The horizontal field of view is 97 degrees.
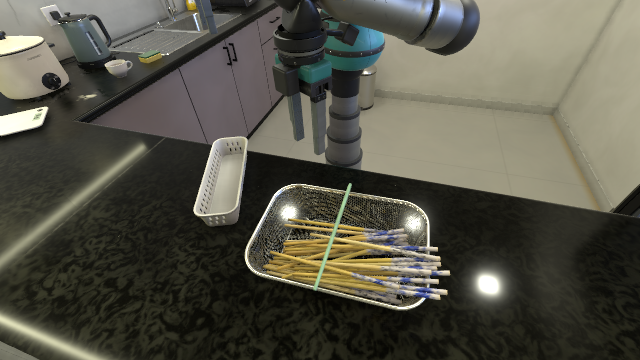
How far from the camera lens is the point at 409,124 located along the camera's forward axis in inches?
99.07

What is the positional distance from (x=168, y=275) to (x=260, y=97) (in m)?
2.084

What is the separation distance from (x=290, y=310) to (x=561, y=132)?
2.786 metres

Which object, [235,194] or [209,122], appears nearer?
[235,194]

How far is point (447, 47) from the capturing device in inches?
17.60

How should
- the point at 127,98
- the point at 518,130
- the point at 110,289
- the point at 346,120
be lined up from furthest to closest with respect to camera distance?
the point at 518,130, the point at 127,98, the point at 346,120, the point at 110,289

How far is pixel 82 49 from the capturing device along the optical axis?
1.415 metres

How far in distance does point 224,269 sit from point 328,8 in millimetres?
520

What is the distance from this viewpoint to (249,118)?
2.350 m

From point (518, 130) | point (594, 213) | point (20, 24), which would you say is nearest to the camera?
point (594, 213)

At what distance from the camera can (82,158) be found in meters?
0.911

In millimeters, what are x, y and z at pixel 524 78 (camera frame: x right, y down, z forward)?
(1725, -856, 2406)

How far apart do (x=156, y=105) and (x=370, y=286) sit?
1451 mm

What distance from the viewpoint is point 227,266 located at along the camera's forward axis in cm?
60.9

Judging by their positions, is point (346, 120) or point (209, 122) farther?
point (209, 122)

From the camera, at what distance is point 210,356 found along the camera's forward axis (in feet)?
1.593

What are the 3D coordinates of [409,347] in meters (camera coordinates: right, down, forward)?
(0.151, 0.283, 0.483)

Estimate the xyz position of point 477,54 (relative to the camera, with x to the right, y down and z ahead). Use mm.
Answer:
(1321, -1053, 2393)

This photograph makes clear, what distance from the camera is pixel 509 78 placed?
2440 mm

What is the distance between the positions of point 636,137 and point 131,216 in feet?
7.963

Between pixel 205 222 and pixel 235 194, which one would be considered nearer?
pixel 205 222

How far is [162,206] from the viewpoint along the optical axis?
744 mm

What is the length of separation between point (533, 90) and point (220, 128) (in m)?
2.600
